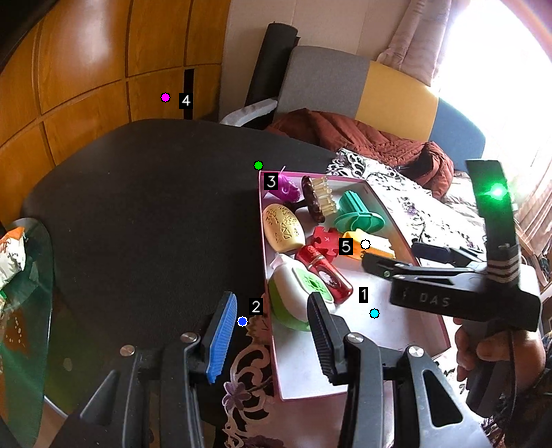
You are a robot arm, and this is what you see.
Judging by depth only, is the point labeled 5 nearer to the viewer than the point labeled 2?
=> no
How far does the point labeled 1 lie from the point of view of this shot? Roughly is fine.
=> 20 centimetres
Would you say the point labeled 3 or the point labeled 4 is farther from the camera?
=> the point labeled 4
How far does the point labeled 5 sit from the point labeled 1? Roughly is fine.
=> 8 centimetres
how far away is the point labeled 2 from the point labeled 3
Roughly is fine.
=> 29 centimetres
